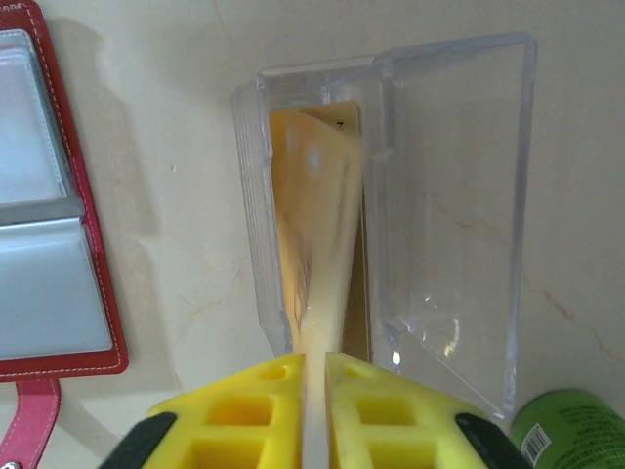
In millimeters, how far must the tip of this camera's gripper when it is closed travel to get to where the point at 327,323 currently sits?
30

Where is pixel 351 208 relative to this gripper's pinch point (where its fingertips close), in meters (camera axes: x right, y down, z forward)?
(0.011, -0.042, 0.028)

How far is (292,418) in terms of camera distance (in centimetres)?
6.2

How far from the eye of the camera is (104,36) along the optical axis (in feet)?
0.48

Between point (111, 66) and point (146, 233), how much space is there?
68 mm

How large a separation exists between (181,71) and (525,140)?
0.451ft

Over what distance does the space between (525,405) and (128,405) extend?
0.19 metres

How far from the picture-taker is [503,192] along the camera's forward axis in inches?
6.10

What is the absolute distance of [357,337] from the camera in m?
0.14

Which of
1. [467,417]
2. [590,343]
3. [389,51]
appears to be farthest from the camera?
[590,343]

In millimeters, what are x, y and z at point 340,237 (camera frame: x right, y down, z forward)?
(9, 1, 122)

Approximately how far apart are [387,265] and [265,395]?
10.4 centimetres

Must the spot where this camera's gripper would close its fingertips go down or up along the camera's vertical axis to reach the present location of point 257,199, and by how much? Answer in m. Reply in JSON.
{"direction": "up", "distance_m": 0.048}

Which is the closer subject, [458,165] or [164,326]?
[458,165]

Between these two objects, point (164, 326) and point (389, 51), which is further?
point (164, 326)

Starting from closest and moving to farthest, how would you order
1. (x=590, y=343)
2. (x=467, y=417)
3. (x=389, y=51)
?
(x=467, y=417) → (x=389, y=51) → (x=590, y=343)

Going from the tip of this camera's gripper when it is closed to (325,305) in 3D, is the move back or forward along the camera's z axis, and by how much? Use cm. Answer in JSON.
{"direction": "forward", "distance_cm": 2.9}

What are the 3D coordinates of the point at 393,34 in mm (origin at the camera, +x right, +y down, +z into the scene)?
(31, -74, 142)

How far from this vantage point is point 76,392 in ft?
0.62

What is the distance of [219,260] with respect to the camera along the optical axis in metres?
0.17

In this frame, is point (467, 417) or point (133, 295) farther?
point (133, 295)

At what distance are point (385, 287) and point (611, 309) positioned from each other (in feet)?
0.33

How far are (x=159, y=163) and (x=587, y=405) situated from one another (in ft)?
0.70

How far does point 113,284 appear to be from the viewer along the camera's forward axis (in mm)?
173

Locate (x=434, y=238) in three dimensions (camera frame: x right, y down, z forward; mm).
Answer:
(52, 2, 161)

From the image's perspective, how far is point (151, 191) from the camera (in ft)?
0.53

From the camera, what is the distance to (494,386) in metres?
0.18
